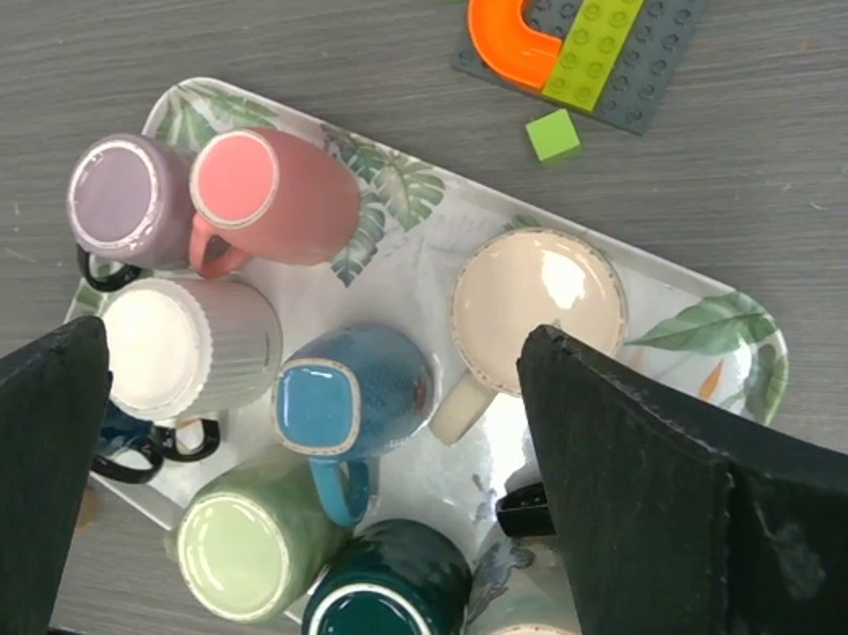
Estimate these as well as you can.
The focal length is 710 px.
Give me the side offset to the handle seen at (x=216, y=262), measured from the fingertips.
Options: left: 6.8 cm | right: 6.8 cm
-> left: 6.8 cm
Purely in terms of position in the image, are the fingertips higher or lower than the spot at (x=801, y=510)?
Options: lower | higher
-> higher
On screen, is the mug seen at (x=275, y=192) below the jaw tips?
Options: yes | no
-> no
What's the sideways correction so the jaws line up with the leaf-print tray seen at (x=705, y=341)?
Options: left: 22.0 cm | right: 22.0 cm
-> right: 22.0 cm
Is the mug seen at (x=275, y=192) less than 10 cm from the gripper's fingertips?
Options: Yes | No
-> No
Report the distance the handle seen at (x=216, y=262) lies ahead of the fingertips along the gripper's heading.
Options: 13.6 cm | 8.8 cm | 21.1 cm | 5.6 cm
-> 21.1 cm
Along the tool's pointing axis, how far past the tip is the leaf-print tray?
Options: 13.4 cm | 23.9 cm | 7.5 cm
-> 13.4 cm
